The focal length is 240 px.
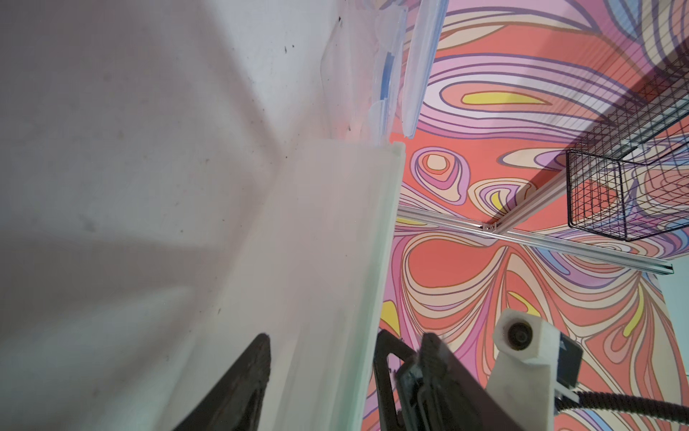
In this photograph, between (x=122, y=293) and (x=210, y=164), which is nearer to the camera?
(x=122, y=293)

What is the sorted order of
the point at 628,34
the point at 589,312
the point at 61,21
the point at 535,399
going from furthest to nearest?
the point at 589,312 > the point at 628,34 > the point at 535,399 > the point at 61,21

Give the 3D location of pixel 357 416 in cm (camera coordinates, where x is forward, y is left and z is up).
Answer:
(9.3, -0.5, -7.4)

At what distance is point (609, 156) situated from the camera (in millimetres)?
424

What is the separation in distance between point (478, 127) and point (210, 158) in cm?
54.4

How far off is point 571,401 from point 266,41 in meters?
0.285

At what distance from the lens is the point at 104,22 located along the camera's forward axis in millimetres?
54

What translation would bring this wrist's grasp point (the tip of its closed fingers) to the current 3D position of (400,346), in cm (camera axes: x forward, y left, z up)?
(8.6, -4.1, -4.4)

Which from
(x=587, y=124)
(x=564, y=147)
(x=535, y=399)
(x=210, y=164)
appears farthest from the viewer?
(x=564, y=147)

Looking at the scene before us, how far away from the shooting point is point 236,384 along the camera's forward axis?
0.222ft

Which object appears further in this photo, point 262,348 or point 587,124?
point 587,124

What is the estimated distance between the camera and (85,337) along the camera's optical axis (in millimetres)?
62

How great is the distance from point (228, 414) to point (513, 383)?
0.200 metres

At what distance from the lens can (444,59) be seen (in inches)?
15.67

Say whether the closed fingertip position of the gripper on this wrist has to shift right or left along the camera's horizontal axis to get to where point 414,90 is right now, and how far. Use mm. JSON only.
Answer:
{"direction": "right", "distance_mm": 75}

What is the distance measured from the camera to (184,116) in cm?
7.8

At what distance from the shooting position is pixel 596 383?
63.8 centimetres

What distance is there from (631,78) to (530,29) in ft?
0.591

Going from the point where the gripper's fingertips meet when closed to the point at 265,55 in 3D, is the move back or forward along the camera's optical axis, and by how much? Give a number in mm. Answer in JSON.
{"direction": "forward", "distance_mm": 19}

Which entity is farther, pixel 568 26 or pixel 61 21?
pixel 568 26

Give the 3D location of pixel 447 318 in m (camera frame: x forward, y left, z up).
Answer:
(0.727, -0.307, -0.301)

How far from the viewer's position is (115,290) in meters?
0.067

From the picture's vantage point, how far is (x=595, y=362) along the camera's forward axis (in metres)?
0.657

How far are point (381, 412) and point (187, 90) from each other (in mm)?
215

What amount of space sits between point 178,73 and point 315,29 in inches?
4.80

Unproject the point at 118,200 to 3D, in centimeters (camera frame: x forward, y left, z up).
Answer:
(6.3, 6.0, 0.3)

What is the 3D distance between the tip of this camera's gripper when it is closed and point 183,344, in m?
0.065
